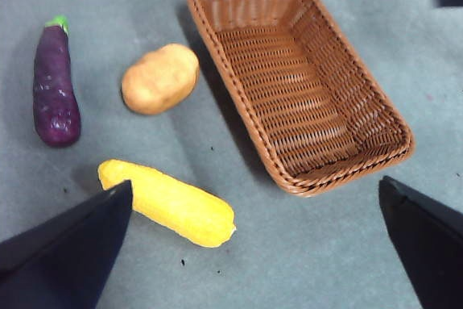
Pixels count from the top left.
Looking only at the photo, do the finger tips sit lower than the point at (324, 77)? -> Yes
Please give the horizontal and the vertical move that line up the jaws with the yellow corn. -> Left 9 cm / down 11 cm
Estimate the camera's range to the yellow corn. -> ~33 cm
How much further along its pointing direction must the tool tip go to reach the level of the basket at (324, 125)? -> ~32 cm
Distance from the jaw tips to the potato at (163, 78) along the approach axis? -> ~25 cm
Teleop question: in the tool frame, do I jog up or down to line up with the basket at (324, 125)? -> Down
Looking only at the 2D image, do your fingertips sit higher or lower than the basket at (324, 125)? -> Lower
